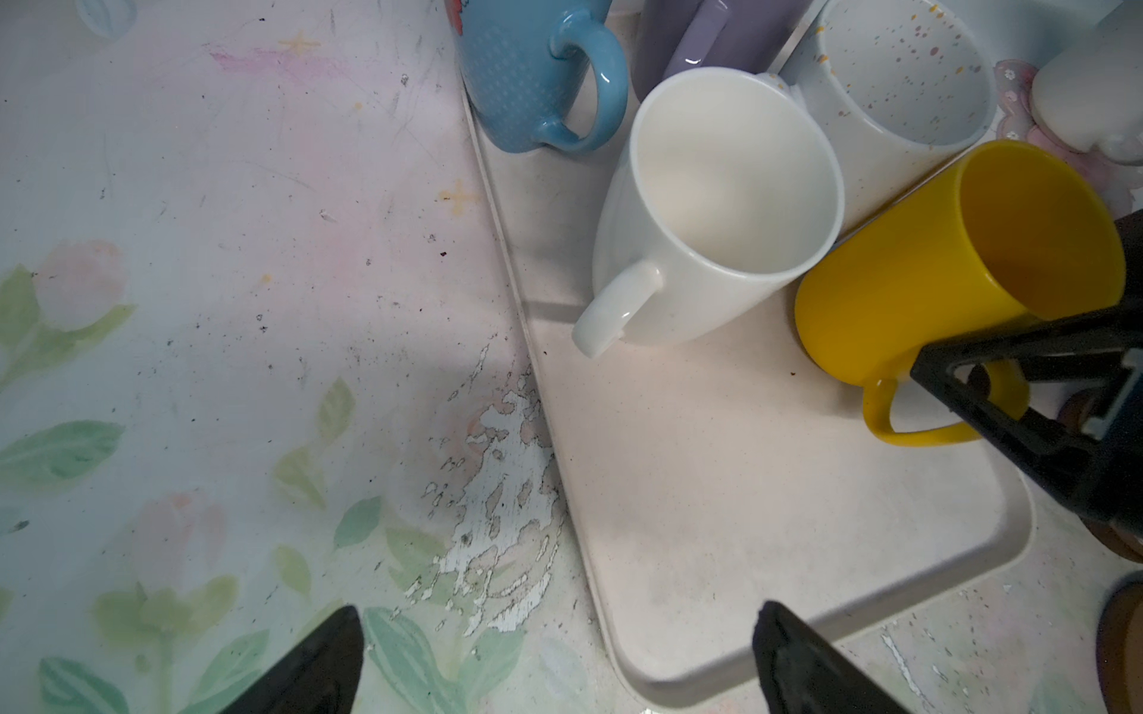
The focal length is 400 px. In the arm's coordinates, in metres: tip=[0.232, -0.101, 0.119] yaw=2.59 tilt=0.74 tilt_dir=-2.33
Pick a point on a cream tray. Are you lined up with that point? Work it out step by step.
Cream tray: at (742, 495)
Where the gripper would land if lowered vertically: (518, 545)
Error right in the image: about 0.123 m
Error up in the image: about 0.023 m
Image right, in the arm's axes = (cos(yaw), sin(yaw)) = (cos(2.59), sin(2.59)) = (-0.852, 0.524)
Image up, in the arm's axes = (-sin(yaw), cos(yaw)) = (-0.524, -0.852)
Move = error right * image right + error up * image up = 0.123 * (-0.852, 0.524) + 0.023 * (-0.524, -0.852) = (-0.117, 0.045) m
Target = tip + move = (0.232, -0.101) + (-0.117, 0.045) = (0.115, -0.056) m
Length of the move = sqrt((-0.117)^2 + 0.045^2) = 0.125 m
Lined up (within 0.02 m)? 0.125 >= 0.02, so no
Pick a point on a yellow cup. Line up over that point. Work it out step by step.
Yellow cup: at (915, 290)
Where the gripper would land if lowered vertically: (518, 545)
Error right in the image: about 0.162 m
Error up in the image: about 0.103 m
Image right, in the arm's axes = (cos(yaw), sin(yaw)) = (cos(2.59), sin(2.59)) = (-0.852, 0.524)
Image up, in the arm's axes = (-sin(yaw), cos(yaw)) = (-0.524, -0.852)
Move = error right * image right + error up * image up = 0.162 * (-0.852, 0.524) + 0.103 * (-0.524, -0.852) = (-0.192, -0.003) m
Target = tip + move = (0.232, -0.101) + (-0.192, -0.003) = (0.040, -0.104) m
Length of the move = sqrt((-0.192)^2 + (-0.003)^2) = 0.192 m
Lined up before the move (within 0.02 m)? 0.192 >= 0.02, so no
